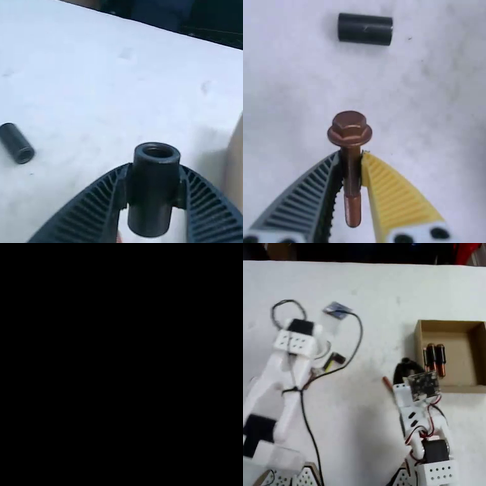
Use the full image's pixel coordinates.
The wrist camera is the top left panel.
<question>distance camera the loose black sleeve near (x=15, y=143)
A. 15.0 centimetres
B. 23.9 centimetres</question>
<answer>B.</answer>
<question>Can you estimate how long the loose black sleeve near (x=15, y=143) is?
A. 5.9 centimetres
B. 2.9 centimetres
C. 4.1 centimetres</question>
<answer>C.</answer>
